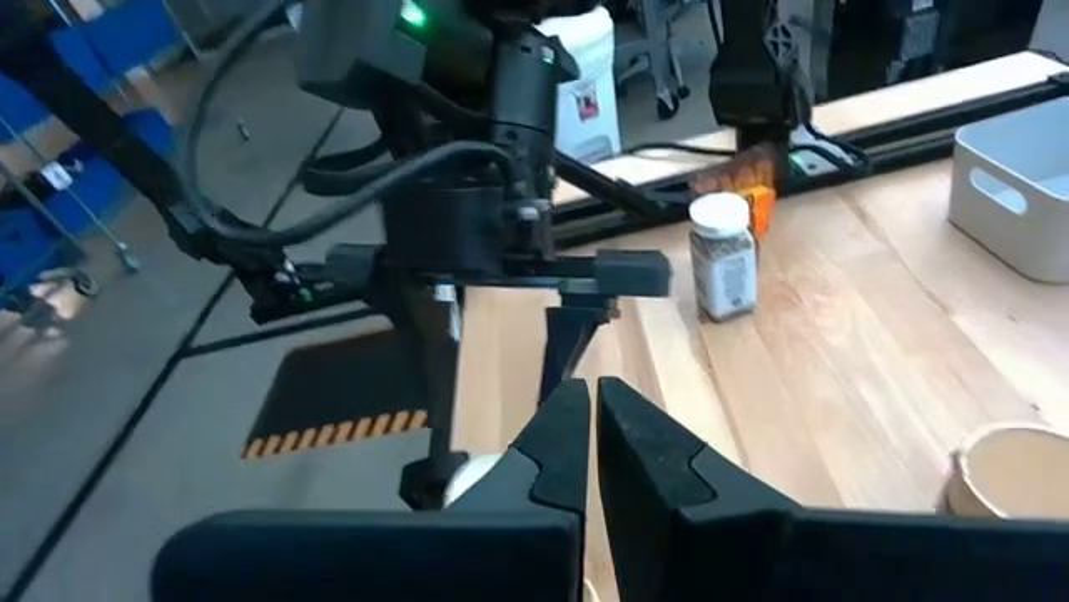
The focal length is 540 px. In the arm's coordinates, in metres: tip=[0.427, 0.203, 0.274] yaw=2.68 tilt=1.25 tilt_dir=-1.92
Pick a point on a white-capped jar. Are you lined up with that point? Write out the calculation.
White-capped jar: pixel (722, 239)
Going straight down, the gripper lands: below the image
Error right in the image ≈ 0.080 m
Error up in the image ≈ 0.291 m
Image right, in the arm's axes = (cos(yaw), sin(yaw)) = (cos(2.68), sin(2.68)) = (-0.895, 0.445)
Image up, in the arm's axes = (-sin(yaw), cos(yaw)) = (-0.445, -0.895)
Move = error right * image right + error up * image up = 0.080 * (-0.895, 0.445) + 0.291 * (-0.445, -0.895) = (-0.201, -0.225) m
Goal = tip + move = (0.427, 0.203) + (-0.201, -0.225) = (0.226, -0.022) m
Distance to move = sqrt((-0.201)^2 + (-0.225)^2) = 0.302 m
Lined up (within 0.02 m)? 0.302 >= 0.02, so no
